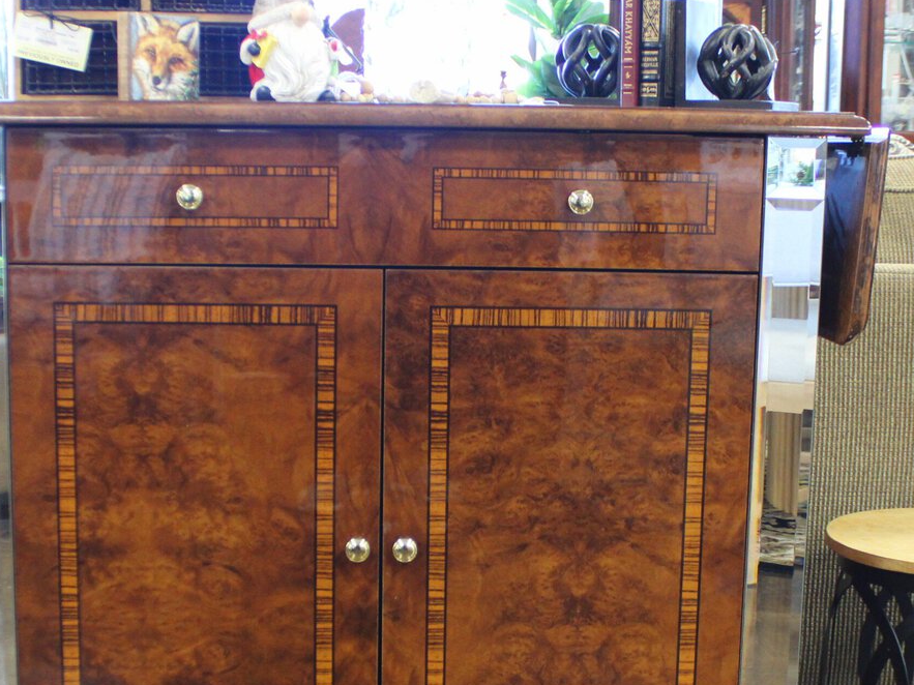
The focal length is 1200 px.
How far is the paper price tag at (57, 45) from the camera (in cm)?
148.6
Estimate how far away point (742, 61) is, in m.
1.44
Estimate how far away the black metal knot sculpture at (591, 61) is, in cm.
153.3
